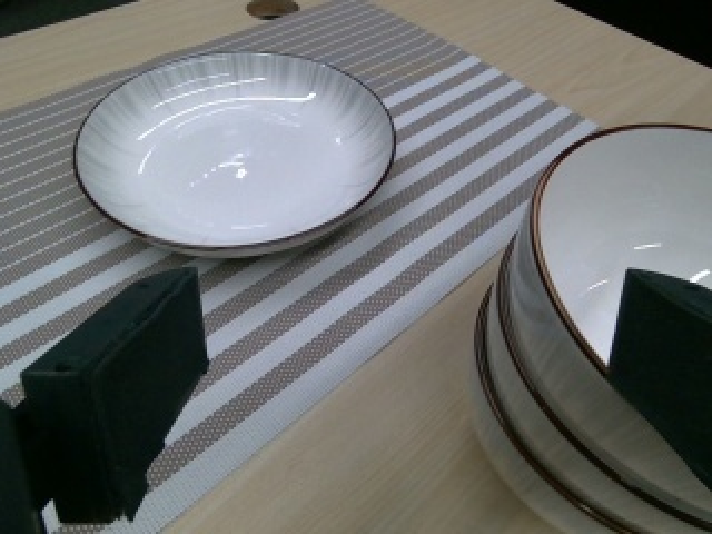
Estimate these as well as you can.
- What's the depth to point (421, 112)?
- 360 millimeters
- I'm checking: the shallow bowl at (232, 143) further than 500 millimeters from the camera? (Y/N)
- N
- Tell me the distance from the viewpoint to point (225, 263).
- 263 millimeters
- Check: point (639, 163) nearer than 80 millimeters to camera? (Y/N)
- N
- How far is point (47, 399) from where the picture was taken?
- 61 millimeters
